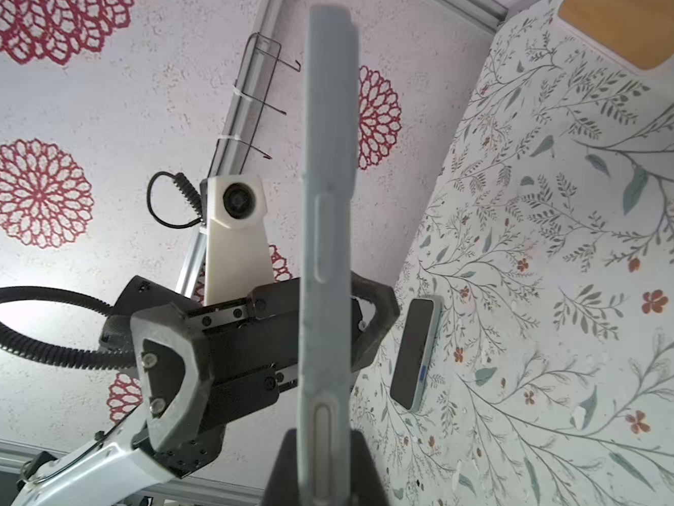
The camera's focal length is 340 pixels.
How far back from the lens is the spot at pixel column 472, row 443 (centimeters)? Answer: The spot at pixel column 472, row 443 sits about 36.5cm away.
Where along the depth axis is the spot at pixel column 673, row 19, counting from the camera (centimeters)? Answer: Maybe 24.4cm.
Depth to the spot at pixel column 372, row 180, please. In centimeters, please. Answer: I'd say 67.5cm.
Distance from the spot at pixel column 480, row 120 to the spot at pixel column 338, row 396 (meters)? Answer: roughly 0.580m
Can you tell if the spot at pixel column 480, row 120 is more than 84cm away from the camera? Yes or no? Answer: no
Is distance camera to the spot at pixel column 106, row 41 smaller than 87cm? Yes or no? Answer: yes
